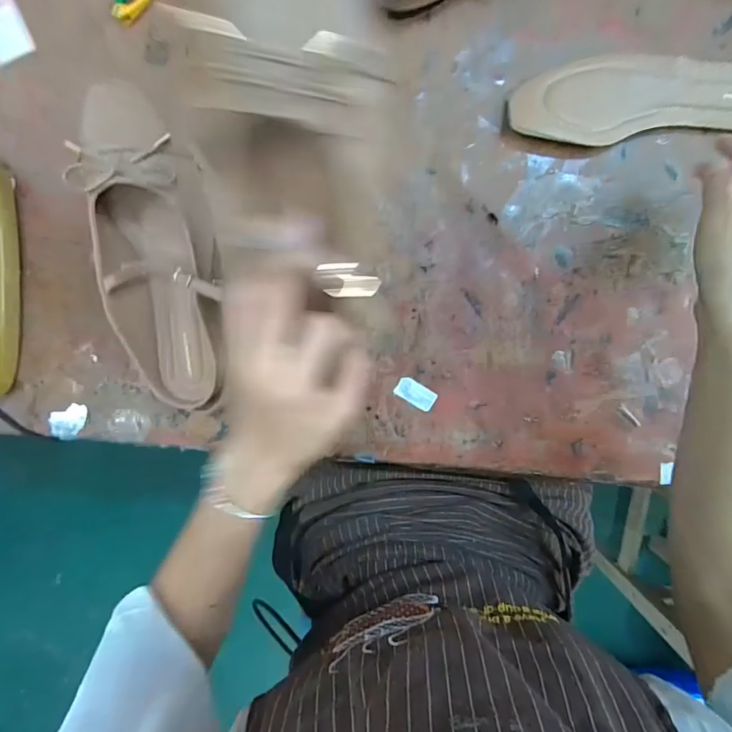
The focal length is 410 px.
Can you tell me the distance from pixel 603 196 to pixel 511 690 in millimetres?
391

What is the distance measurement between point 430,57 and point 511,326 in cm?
25.1

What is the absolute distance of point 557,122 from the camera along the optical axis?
1.177ft

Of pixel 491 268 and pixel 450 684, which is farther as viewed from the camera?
pixel 491 268

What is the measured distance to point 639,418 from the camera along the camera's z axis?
0.40m

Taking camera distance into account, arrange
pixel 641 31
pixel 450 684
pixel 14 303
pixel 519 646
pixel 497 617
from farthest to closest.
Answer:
pixel 14 303 → pixel 641 31 → pixel 497 617 → pixel 519 646 → pixel 450 684

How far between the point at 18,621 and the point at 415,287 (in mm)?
1681

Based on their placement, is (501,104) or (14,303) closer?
(501,104)

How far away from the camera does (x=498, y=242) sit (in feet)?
1.25

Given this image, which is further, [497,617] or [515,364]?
[515,364]

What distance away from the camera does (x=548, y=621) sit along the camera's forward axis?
0.28 meters

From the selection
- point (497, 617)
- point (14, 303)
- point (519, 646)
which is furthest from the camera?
point (14, 303)

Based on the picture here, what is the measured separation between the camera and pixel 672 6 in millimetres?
349

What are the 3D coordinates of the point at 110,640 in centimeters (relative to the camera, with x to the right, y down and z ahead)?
(-16.3, 17.6, 27.6)

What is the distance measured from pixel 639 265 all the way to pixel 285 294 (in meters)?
0.34

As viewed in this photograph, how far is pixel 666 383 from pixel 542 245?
18.4cm

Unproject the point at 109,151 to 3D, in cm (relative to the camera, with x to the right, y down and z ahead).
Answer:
(-17.7, -15.0, 29.6)

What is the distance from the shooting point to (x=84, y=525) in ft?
4.49

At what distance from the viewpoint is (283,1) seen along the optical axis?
1.083 feet

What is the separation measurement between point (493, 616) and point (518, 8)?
0.50 m

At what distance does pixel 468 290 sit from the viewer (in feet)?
1.28

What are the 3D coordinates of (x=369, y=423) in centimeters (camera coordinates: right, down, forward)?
(0.6, 5.5, 40.7)

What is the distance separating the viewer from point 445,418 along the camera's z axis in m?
0.41
